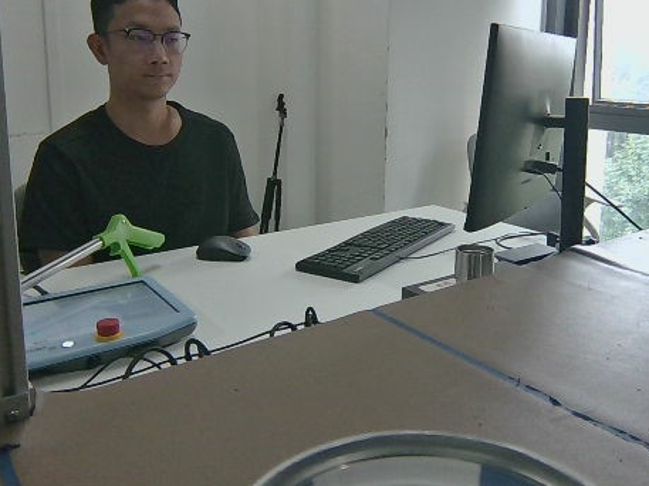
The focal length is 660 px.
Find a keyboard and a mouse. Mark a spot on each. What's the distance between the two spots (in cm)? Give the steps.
Keyboard: at (378, 247), depth: about 134.2 cm
Mouse: at (220, 247), depth: about 129.3 cm
Difference in the image plane: about 30.9 cm
Depth difference = 134.2 - 129.3 = 4.9 cm
Straight-line distance = sqrt(difference in the image plane^2 + depth difference^2) = sqrt(30.9^2 + 4.9^2) = 31.3 cm
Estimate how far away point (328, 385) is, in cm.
60.0
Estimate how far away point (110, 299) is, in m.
1.00
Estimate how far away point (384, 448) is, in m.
0.51
